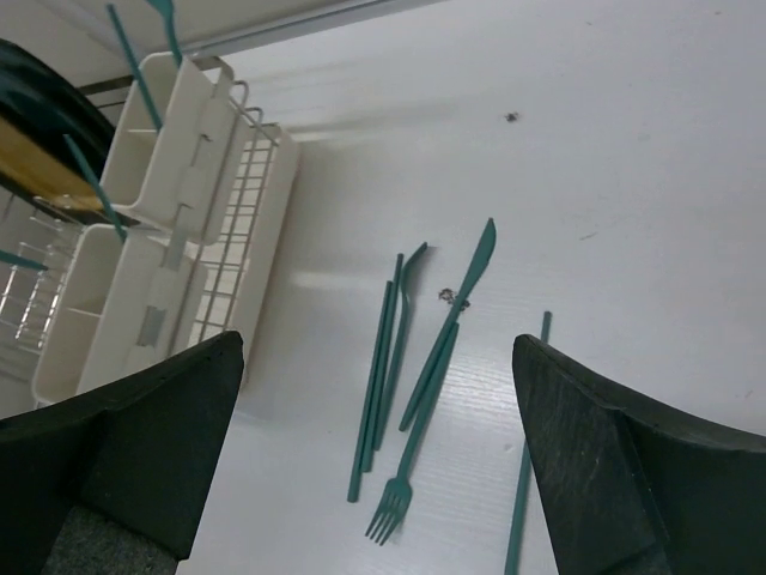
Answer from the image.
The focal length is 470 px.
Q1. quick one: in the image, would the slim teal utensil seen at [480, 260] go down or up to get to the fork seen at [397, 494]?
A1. Down.

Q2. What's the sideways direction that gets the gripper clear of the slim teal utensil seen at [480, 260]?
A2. Left.

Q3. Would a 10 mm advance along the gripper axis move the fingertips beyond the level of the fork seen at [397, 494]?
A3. No.

